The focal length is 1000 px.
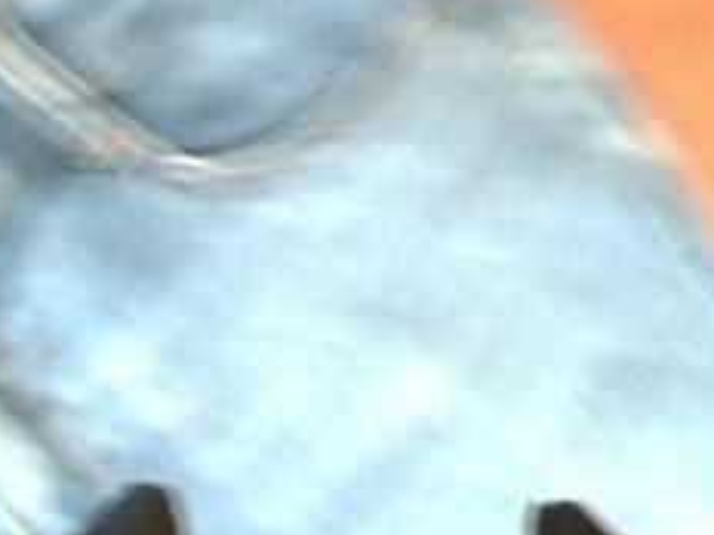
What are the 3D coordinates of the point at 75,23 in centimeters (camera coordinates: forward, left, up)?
(27.0, 7.7, 6.7)

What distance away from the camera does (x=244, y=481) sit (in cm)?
29.9

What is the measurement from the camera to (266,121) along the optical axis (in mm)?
289

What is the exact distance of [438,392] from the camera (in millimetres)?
315

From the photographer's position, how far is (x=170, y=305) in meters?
0.287

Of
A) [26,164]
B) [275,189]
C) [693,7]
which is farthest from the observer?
[693,7]

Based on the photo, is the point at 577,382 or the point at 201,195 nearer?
the point at 201,195

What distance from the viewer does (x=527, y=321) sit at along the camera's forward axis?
0.322 metres

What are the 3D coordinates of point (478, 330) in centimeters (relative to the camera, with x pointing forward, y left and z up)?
(31.7, -3.8, -1.9)

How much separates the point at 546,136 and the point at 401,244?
0.059 meters

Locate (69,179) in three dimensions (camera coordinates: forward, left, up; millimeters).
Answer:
(274, 79, 24)

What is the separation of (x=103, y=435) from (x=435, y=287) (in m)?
0.107

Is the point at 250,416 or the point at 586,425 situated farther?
the point at 586,425

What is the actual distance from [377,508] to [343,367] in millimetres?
45

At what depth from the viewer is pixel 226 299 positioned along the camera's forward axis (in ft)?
0.956

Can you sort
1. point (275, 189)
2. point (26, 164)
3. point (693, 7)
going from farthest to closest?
point (693, 7) → point (275, 189) → point (26, 164)

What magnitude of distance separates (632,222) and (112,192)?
0.548ft

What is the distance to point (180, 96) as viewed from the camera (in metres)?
0.280

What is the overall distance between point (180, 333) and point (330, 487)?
6.6 cm

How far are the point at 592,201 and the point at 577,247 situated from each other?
0.62 inches

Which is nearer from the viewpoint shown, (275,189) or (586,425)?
(275,189)

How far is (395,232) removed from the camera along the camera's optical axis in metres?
0.305

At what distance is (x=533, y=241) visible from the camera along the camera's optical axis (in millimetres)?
319
